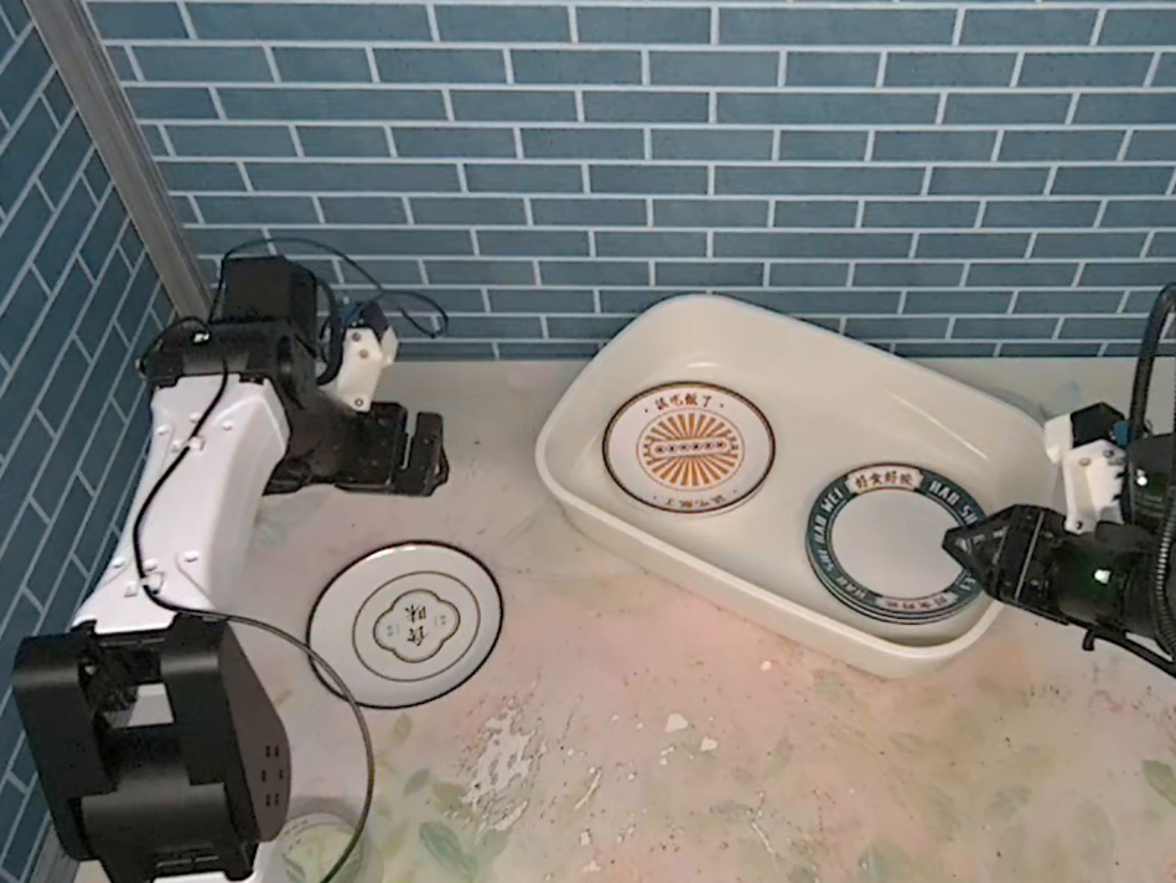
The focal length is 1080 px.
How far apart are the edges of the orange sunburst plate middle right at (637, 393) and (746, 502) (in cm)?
17.8
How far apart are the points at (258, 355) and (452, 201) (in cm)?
50.9
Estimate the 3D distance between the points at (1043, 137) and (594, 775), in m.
0.731
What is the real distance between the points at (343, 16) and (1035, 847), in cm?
92.4
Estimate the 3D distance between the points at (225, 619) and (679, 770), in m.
0.508
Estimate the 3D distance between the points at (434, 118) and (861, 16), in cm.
40.8
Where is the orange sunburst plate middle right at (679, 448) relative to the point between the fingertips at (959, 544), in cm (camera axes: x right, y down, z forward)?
-21.4, -7.5, 34.1
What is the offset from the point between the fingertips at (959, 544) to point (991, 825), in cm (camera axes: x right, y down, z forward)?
5.1, 24.1, 10.1
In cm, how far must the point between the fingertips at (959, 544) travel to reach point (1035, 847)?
28.8
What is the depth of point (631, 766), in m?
0.928
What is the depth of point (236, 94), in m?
1.010
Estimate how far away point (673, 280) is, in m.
1.181
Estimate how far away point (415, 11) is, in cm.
94.3
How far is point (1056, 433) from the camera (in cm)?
74.4
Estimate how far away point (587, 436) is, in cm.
113.1
